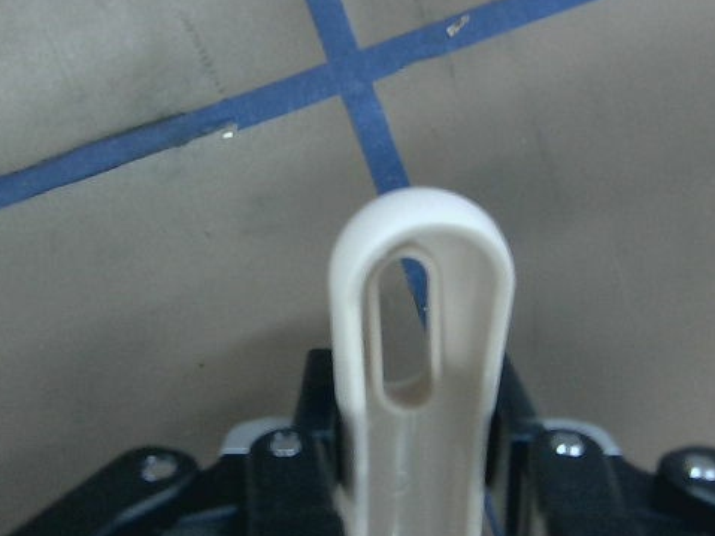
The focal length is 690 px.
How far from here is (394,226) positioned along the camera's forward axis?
122 mm

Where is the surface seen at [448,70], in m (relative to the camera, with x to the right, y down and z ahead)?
(0.028, -0.060, 0.207)

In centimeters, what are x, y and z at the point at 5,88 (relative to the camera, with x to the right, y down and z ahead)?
(-10.1, -5.1, 19.4)

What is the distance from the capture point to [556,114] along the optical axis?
21.3cm

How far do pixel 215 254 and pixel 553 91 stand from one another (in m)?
0.12

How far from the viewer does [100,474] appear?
0.332ft

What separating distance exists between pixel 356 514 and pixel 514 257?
10.4 cm

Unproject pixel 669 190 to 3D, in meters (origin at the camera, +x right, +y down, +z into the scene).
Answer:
(0.100, -0.025, 0.222)

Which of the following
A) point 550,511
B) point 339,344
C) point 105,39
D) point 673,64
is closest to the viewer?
point 550,511

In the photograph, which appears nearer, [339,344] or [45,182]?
[339,344]

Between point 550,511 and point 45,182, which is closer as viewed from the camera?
point 550,511

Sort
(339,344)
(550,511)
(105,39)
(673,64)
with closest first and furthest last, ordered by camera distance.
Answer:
(550,511) < (339,344) < (105,39) < (673,64)

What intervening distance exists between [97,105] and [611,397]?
7.30 inches

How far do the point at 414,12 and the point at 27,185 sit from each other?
124mm

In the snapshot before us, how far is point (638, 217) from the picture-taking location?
222 millimetres

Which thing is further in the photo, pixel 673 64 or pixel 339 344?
pixel 673 64

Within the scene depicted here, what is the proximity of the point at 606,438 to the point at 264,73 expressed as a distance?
14.1cm

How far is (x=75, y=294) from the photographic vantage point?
20.5 cm

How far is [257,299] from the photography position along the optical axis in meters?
0.21

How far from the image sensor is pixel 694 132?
0.22 m

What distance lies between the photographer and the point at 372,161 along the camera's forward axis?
210mm

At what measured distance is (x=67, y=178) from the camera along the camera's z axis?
0.653 feet

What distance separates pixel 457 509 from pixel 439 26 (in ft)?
0.45
